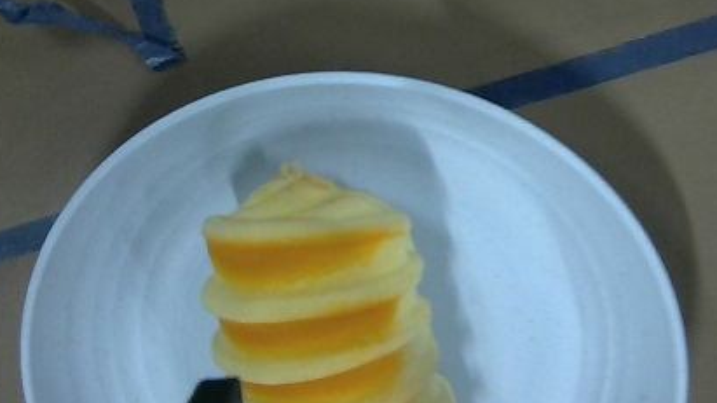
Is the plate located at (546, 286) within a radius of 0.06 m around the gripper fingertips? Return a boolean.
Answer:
false
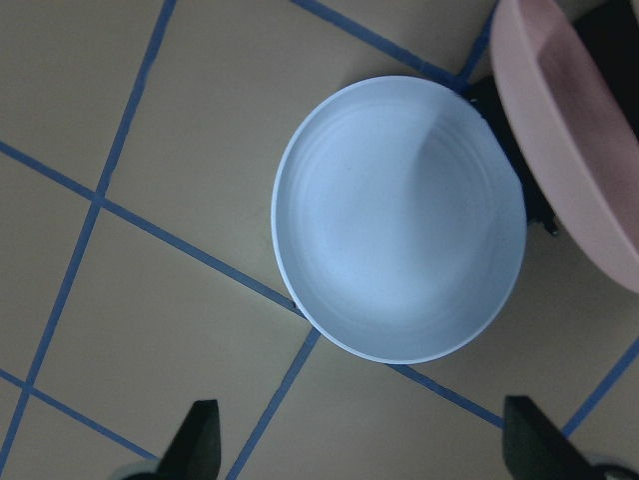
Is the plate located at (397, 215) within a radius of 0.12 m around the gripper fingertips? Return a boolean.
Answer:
false
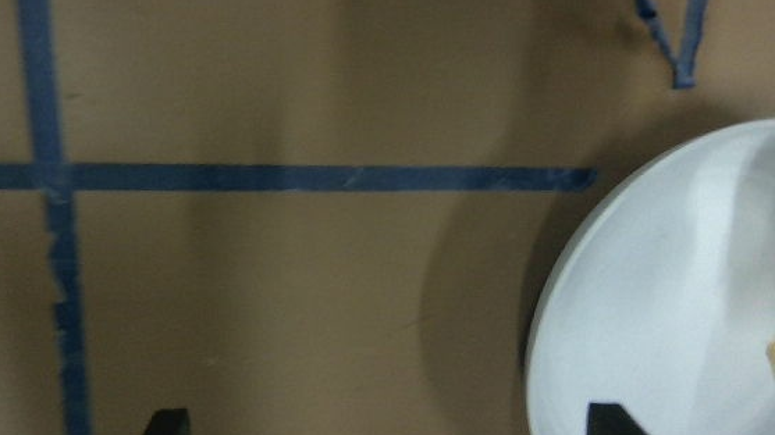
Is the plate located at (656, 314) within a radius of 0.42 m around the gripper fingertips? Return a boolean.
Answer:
true
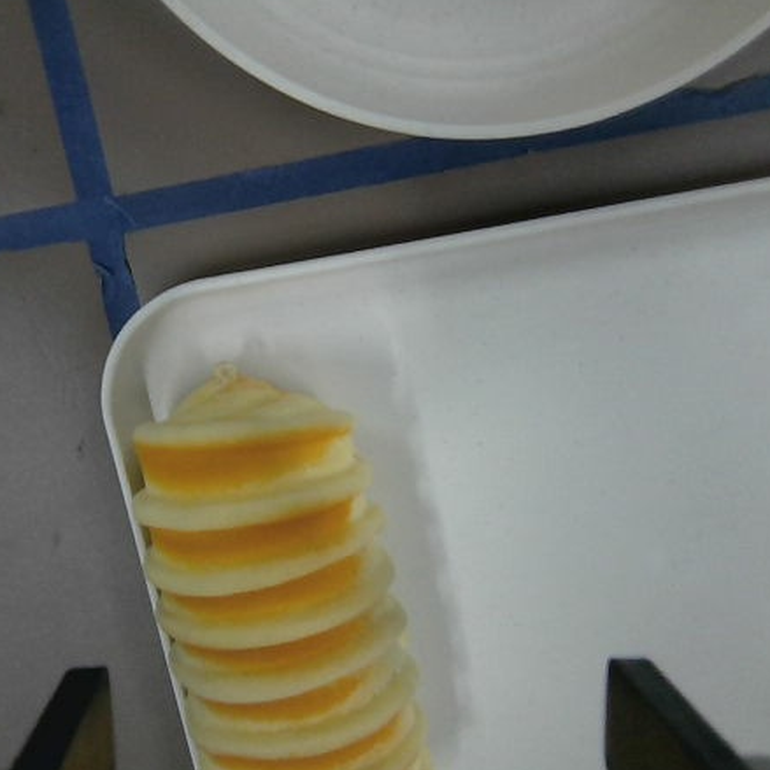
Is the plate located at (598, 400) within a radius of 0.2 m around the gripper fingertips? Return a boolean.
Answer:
true
